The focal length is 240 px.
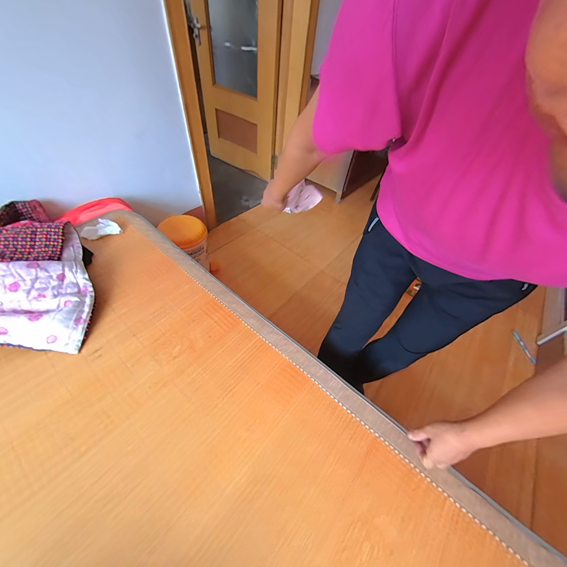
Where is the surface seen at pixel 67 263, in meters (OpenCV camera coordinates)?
(-0.628, -0.057, 0.707)

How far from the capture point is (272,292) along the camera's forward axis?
1319 mm

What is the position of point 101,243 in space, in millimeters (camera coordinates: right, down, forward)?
(-666, -145, 887)

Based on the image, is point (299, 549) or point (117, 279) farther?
point (117, 279)

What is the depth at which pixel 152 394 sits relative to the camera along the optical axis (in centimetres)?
59.4

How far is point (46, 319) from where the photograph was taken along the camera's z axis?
2.024ft

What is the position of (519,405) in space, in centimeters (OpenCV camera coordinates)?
(35.2, 18.2, 36.2)

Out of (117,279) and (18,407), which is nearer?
(18,407)

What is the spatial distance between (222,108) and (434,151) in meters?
2.337

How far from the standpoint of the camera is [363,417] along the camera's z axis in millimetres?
589

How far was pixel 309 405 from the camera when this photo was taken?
1.954 ft

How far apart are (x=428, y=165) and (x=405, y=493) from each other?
2.033ft

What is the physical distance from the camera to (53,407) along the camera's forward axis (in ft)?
1.801

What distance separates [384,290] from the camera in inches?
23.80

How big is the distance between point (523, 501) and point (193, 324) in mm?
1357

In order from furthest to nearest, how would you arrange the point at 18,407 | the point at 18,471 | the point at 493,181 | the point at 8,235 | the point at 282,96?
1. the point at 282,96
2. the point at 8,235
3. the point at 18,407
4. the point at 18,471
5. the point at 493,181

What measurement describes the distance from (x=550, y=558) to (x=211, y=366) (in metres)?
0.786

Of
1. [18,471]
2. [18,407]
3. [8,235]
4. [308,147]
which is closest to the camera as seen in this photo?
[308,147]

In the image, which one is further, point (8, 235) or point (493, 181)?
point (8, 235)

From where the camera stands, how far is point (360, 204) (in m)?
1.970

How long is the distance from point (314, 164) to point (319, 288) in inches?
38.16

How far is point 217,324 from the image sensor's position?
0.726 meters

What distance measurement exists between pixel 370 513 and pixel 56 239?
1083 mm
